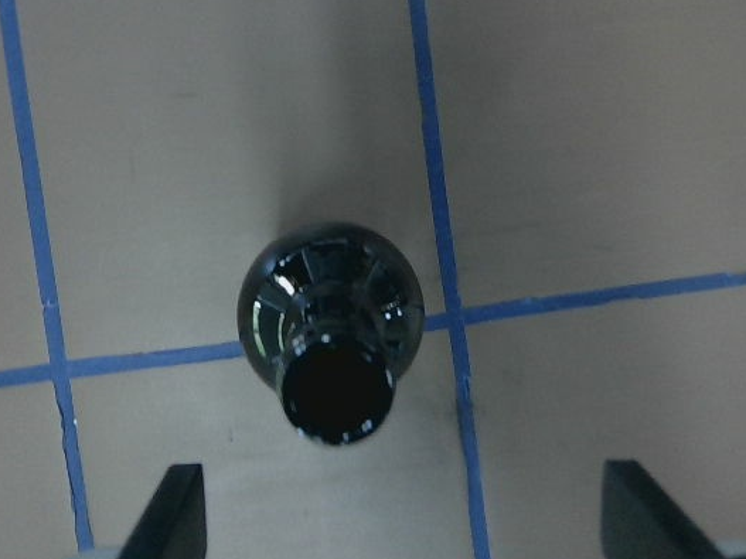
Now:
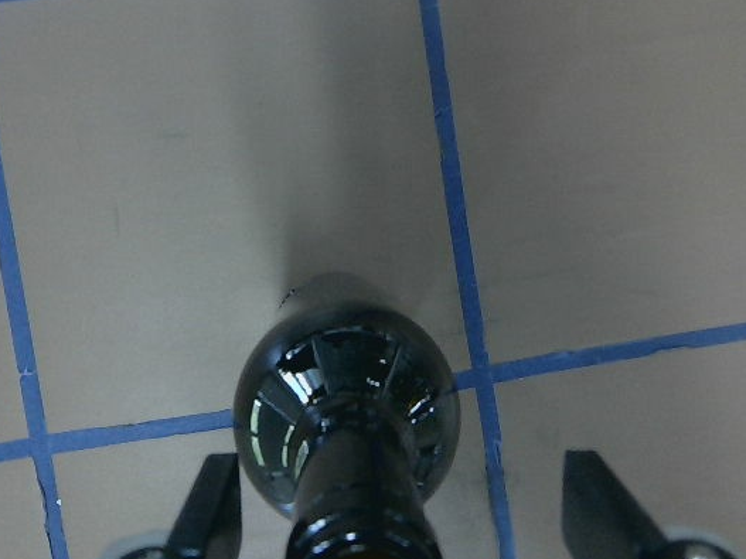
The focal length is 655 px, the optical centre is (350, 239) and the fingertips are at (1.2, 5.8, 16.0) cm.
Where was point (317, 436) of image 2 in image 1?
[304, 317]
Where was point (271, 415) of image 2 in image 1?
[268, 314]
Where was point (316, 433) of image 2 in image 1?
[302, 315]
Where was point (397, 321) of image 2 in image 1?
[376, 239]
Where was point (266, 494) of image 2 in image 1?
[268, 378]
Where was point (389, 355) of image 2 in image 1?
[369, 264]
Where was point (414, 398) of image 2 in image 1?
[387, 299]
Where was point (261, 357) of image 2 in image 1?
[258, 268]
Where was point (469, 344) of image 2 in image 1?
[444, 289]
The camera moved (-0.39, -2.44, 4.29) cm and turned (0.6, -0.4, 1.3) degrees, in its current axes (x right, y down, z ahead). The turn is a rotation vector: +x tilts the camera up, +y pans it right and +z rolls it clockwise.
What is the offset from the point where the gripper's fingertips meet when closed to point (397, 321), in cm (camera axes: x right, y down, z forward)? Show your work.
Same point in image 1: (376, 239)
Lens distortion: small
With the camera's turn undone = (376, 239) rotated by (-0.6, 0.4, -1.3) degrees = (381, 245)
Shift in y = 245 - 321 = -76 px
Pixels from centre = 245 - 239 = 6 px
Depth = (focal length * move down - pixels from centre * move ahead) / shift = (655 * (-2.44) - 6 * 4.29) / (-76) = (-1598.2 - 25.74) / (-76) = -1623.94 / (-76) = 21.4 cm
Right of the camera = (x - centre x) * depth / focal length = (397 - 350) * 21.4 / 655 = 1.5 cm
Down from the camera = (y - centre y) * depth / focal length = (321 - 239) * 21.4 / 655 = 2.7 cm
From the fingertips = (right, down, depth) - fingertips = (1.5, 2.7, 21.4) - (1.2, 5.8, 16.0) = (0.3, -3.1, 5.4) cm
Between the fingers? no
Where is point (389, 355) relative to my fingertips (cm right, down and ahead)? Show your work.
Same point in image 1: (369, 264)
Lens distortion: small
With the camera's turn undone = (369, 264) rotated by (-0.6, 0.4, -1.3) degrees = (374, 270)
Shift in y = 270 - 355 = -85 px
Pixels from centre = 270 - 239 = 31 px
Depth = (focal length * move down - pixels from centre * move ahead) / shift = (655 * (-2.44) - 31 * 4.29) / (-85) = (-1598.2 - 132.99) / (-85) = -1731.19 / (-85) = 20.4 cm
Right of the camera = (x - centre x) * depth / focal length = (389 - 350) * 20.4 / 655 = 1.2 cm
Down from the camera = (y - centre y) * depth / focal length = (355 - 239) * 20.4 / 655 = 3.6 cm
From the fingertips = (right, down, depth) - fingertips = (1.2, 3.6, 20.4) - (1.2, 5.8, 16.0) = (0.0, -2.2, 4.4) cm
Between the fingers? no
